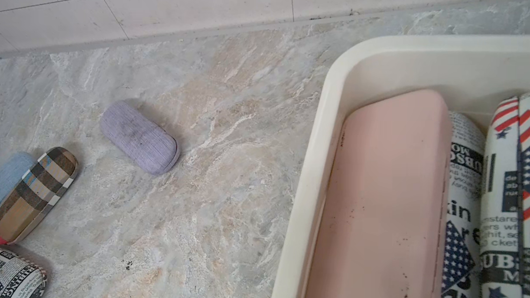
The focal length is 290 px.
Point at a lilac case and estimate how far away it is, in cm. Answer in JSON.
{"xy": [139, 136], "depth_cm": 42.9}
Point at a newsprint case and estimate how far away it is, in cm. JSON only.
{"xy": [0, 282], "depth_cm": 39.6}
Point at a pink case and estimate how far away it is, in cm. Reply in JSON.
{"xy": [378, 228], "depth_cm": 17.3}
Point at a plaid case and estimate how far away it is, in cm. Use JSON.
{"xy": [33, 194], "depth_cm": 45.0}
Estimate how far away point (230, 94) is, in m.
0.462
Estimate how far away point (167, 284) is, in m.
0.372
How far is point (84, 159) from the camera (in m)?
0.493
